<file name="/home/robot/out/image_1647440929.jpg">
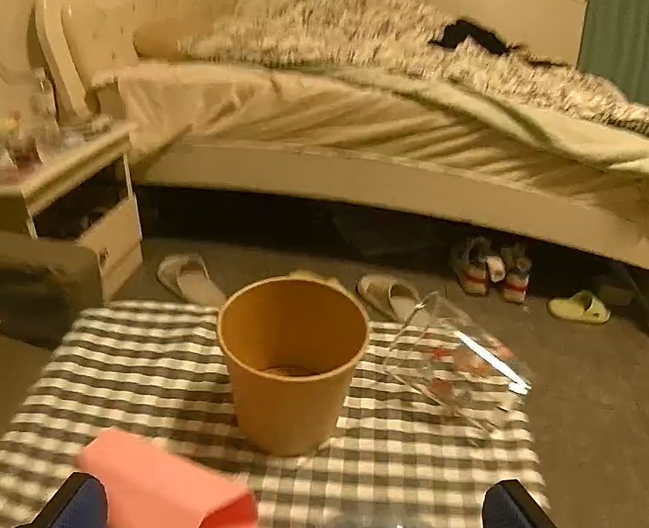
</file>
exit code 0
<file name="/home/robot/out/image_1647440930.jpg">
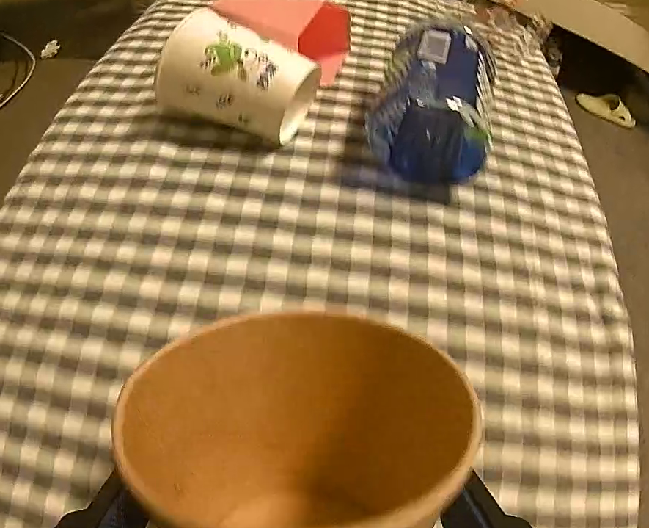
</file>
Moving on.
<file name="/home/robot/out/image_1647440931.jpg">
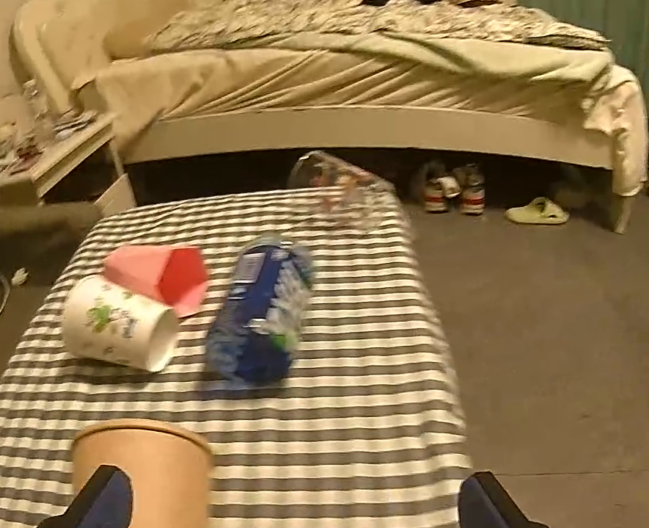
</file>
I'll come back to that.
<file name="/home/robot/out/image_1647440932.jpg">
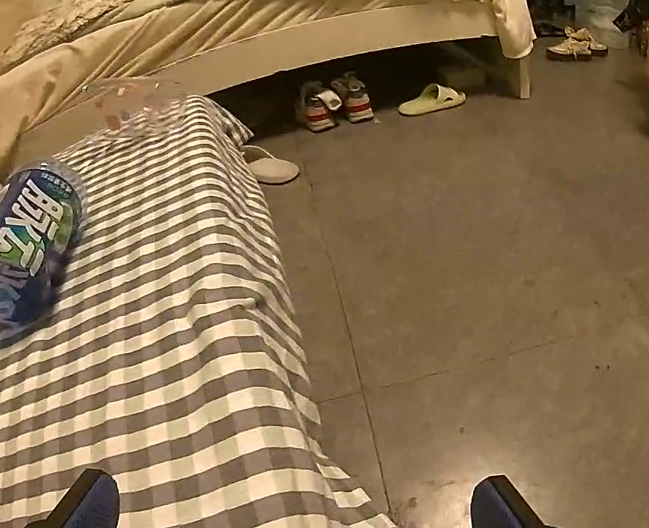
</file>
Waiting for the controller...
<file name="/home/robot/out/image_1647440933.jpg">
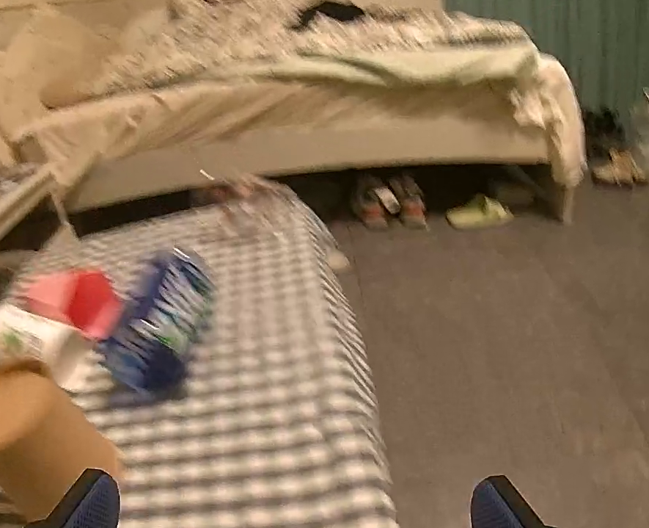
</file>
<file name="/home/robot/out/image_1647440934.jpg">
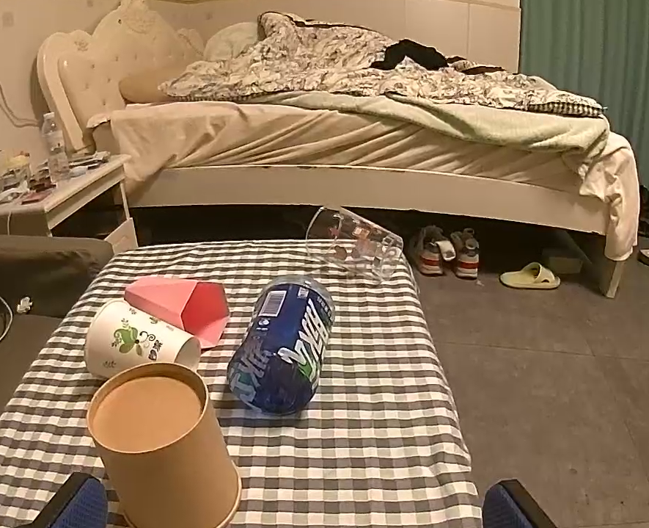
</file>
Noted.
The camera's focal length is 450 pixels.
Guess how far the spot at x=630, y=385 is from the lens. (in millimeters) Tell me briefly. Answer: About 1077mm from the camera.
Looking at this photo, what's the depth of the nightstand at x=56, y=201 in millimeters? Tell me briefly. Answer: Maybe 1035mm.
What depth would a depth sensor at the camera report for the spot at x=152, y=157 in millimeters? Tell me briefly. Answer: Roughly 1474mm.
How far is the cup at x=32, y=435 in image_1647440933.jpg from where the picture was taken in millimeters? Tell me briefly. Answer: 190mm from the camera.
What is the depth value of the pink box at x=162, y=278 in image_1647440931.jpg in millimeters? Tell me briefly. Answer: 361mm.
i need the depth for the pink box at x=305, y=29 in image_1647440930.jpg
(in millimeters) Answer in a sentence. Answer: It's roughly 260mm from the lens.
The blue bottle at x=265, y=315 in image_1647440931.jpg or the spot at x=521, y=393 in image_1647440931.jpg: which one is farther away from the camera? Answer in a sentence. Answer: The spot at x=521, y=393 in image_1647440931.jpg is more distant.
